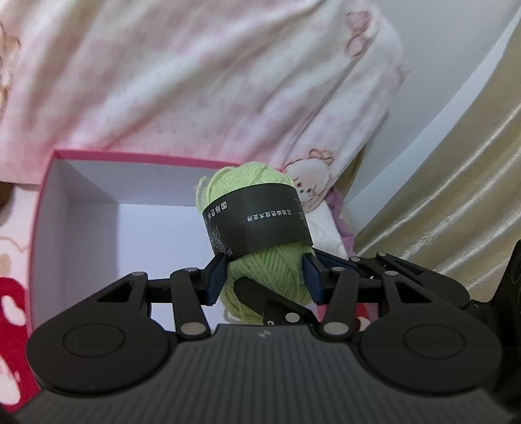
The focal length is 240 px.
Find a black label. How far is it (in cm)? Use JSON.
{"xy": [257, 217], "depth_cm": 14.1}
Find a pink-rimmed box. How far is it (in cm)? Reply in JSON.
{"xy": [113, 215], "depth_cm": 27.1}
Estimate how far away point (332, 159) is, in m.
0.365
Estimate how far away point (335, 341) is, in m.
0.055
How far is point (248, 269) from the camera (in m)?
0.138
